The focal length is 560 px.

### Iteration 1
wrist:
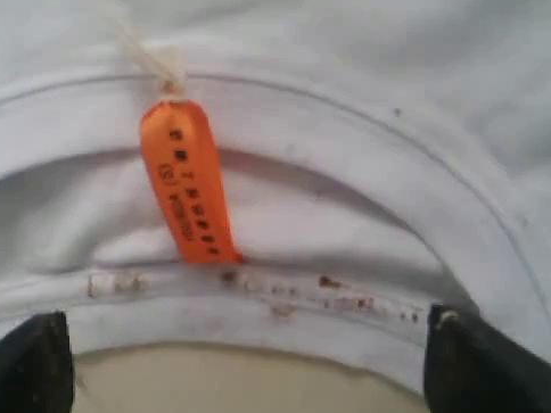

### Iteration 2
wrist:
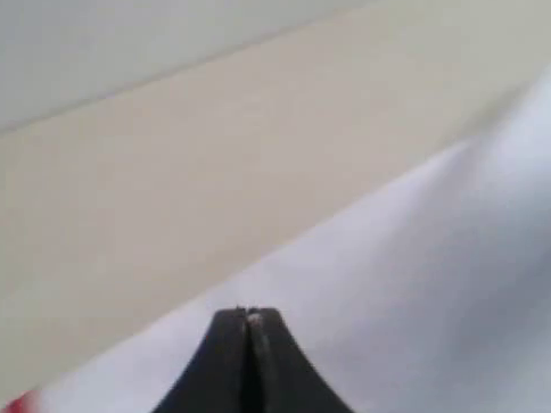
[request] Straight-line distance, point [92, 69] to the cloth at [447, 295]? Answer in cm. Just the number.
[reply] 26.4
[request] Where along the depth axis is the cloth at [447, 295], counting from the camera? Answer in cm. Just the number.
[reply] 30.6
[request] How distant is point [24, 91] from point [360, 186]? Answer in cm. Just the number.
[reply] 22.2
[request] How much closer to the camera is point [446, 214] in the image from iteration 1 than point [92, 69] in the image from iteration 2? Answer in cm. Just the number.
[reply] 22.2
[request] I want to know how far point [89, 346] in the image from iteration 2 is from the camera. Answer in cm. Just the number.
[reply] 26.9
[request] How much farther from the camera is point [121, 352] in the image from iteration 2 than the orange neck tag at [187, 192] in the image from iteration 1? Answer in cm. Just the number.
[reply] 13.3
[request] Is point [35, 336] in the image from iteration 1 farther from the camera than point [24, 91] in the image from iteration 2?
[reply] No.
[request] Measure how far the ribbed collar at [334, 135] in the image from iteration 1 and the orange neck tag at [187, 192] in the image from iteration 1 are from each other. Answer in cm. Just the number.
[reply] 4.0
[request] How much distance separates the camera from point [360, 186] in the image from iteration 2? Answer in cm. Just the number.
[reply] 35.1
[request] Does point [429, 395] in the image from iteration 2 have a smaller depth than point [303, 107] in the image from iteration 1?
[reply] No.
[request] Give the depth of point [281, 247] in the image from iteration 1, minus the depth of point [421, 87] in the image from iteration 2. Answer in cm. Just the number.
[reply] -26.4
